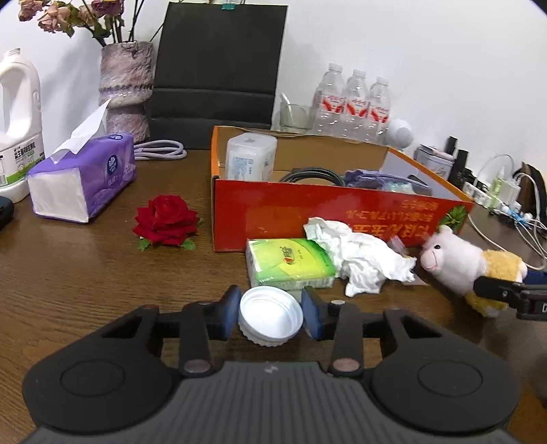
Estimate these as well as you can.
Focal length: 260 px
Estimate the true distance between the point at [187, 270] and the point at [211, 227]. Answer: 2.6 inches
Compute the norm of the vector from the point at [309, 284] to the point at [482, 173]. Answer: 37.0 inches
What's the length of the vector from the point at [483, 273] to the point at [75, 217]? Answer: 16.8 inches
